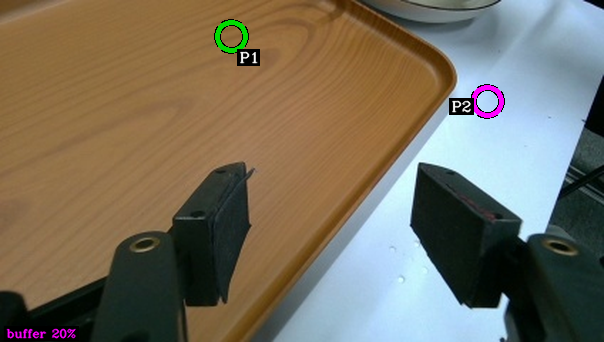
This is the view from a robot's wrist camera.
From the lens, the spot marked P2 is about two hundred thirty-nine millimetres away.
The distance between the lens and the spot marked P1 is two hundred thirty-one millimetres.
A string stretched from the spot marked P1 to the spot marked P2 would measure two hundred three millimetres.
